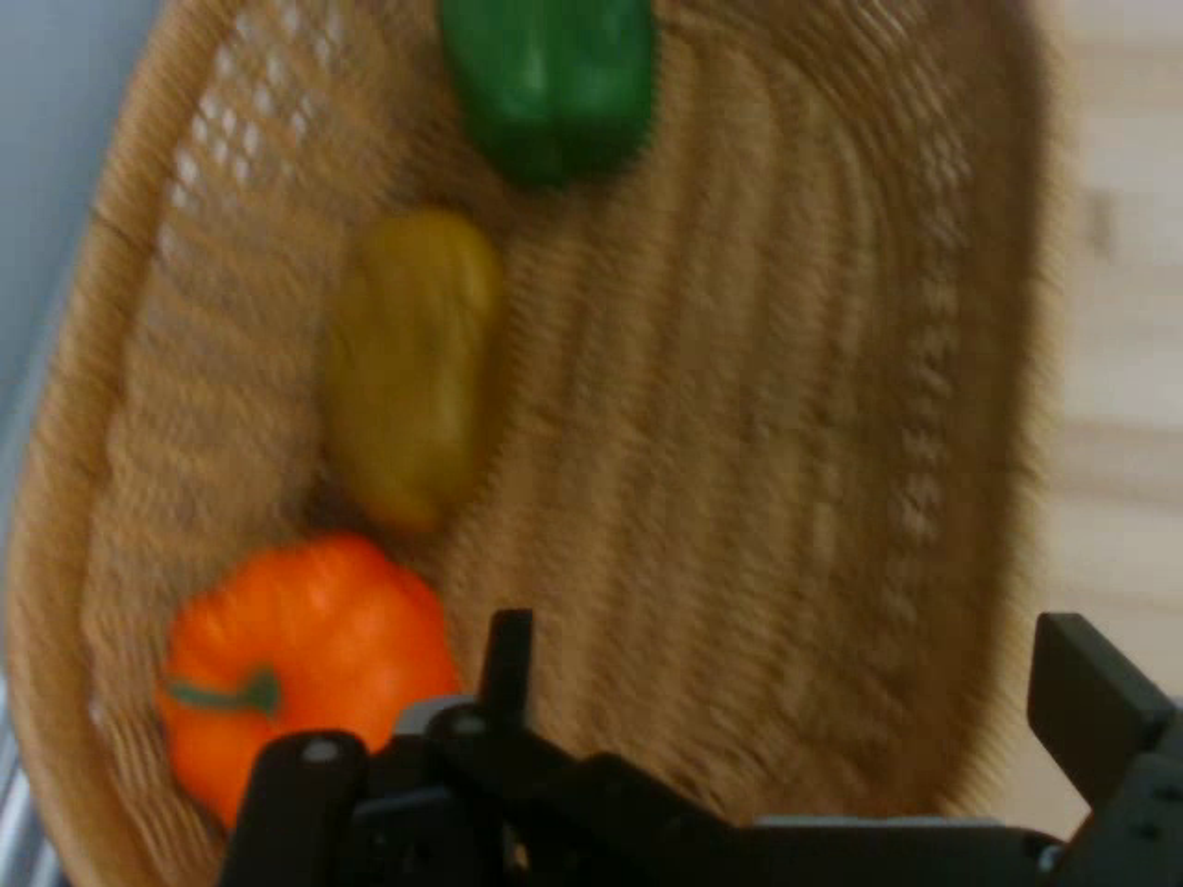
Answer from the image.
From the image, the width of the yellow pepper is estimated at 50mm.
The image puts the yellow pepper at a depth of 303mm.
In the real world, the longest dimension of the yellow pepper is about 93mm.
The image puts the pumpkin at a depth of 298mm.
